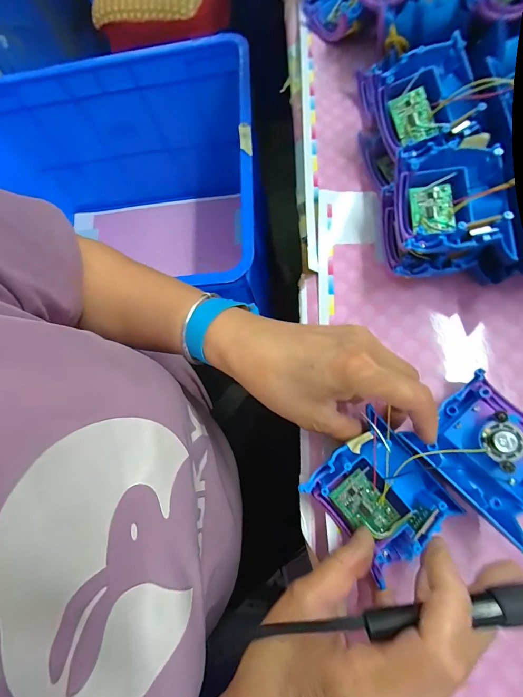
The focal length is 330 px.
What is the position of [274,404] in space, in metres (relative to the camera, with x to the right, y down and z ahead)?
(0.009, 0.039, 0.231)

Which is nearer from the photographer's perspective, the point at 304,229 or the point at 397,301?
the point at 397,301

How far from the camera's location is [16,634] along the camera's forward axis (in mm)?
134

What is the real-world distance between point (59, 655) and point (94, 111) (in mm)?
853

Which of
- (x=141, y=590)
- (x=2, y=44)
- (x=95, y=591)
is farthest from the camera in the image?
(x=2, y=44)

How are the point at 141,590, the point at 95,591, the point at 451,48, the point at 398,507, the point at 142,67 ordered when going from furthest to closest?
1. the point at 142,67
2. the point at 451,48
3. the point at 398,507
4. the point at 141,590
5. the point at 95,591

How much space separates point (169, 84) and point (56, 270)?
0.57 metres

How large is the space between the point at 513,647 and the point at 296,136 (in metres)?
0.48

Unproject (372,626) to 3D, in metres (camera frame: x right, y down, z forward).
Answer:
(0.054, 0.134, 0.159)

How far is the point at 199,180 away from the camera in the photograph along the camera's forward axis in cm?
83.5

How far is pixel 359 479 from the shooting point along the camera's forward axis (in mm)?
240

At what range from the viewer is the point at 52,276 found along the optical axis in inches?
9.65

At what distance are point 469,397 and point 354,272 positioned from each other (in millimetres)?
142

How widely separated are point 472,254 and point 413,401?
14.4 centimetres

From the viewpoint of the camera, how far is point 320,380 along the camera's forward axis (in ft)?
0.69

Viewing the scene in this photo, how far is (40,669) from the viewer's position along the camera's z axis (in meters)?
0.14

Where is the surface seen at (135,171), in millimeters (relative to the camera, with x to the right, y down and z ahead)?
(-315, -443, 824)

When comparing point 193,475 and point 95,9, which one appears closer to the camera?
point 193,475

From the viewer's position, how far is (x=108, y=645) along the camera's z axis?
16.8 centimetres

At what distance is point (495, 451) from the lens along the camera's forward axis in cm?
22.1

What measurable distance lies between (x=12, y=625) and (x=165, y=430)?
0.12 m

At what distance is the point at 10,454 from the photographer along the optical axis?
0.16 m

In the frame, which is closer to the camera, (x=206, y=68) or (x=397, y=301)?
(x=397, y=301)
